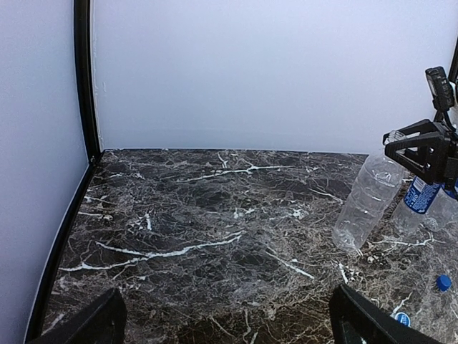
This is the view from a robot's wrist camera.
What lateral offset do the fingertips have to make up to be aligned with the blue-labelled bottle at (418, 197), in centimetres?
35.8 cm right.

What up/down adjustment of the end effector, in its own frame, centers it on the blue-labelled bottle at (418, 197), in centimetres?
9.7 cm down.

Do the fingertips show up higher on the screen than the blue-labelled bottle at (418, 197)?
No.

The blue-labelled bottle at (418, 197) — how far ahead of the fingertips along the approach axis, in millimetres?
About 242 mm.

